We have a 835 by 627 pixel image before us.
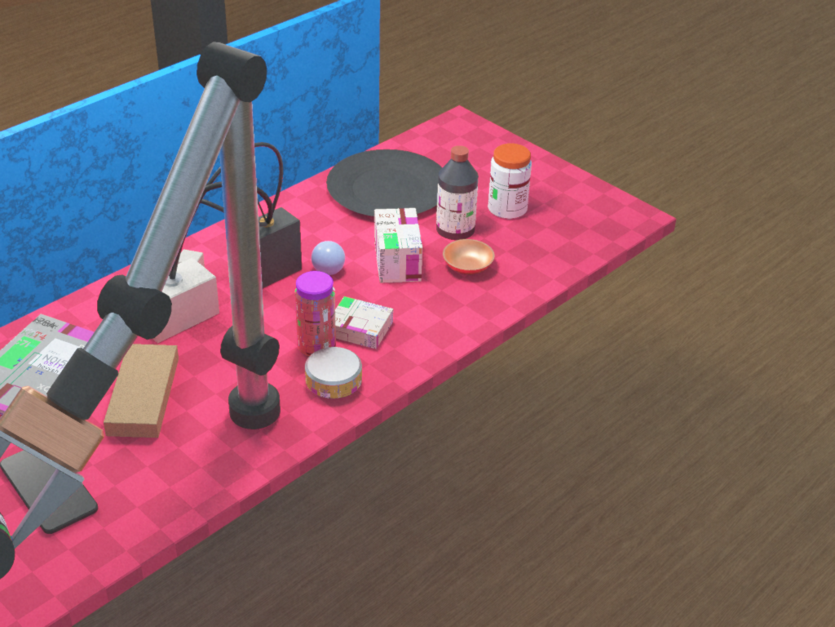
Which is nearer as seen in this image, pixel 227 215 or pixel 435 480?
pixel 227 215

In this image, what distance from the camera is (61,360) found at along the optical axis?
1.87 metres

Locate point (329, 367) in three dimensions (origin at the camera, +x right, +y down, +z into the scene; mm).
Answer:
(-130, 80, 1835)

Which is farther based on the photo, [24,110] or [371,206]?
[24,110]

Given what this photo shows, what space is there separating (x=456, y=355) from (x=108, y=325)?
0.68 meters

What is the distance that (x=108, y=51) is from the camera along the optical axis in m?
4.57

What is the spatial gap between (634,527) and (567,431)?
1.102ft

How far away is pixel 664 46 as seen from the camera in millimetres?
4721

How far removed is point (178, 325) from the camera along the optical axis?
6.333 feet

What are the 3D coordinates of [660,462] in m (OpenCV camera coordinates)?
(0.592, 0.363, 3.014)

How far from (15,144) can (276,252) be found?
0.50m

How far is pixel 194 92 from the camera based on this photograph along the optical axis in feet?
7.64

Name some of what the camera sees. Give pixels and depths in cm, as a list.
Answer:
- can (333, 372): 182.7 cm
- box (142, 391): 179.5 cm

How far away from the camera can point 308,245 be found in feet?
6.99

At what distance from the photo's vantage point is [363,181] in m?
2.28

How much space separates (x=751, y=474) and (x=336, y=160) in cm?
125.5

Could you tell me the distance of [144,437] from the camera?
5.778 feet

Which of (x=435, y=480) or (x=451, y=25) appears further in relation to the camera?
(x=451, y=25)
